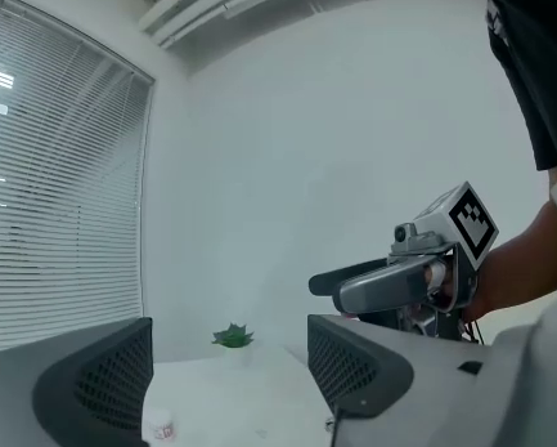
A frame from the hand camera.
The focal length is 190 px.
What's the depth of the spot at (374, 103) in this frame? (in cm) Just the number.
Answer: 82.6
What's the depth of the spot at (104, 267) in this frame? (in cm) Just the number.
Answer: 64.1
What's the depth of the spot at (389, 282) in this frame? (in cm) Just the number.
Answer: 14.9
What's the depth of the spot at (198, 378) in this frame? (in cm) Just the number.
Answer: 53.5
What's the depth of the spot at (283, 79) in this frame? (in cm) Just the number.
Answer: 98.9
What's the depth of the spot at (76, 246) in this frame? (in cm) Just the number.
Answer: 53.1
